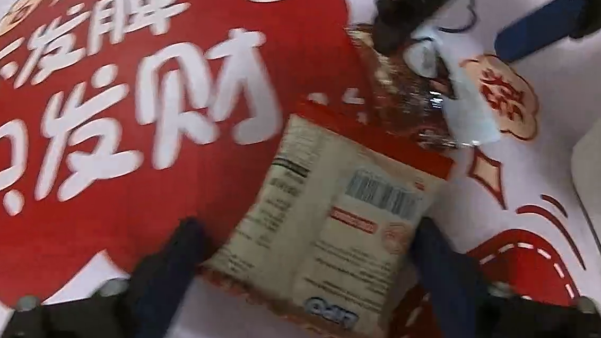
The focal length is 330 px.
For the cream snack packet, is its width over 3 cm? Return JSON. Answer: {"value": true}
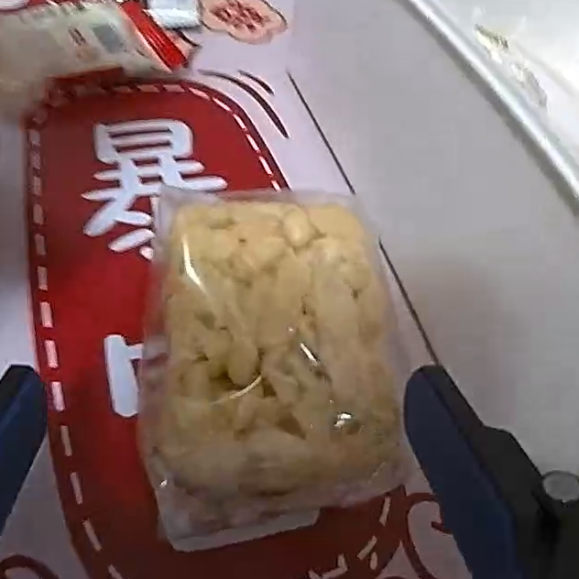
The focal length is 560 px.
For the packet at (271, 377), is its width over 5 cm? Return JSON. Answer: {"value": true}
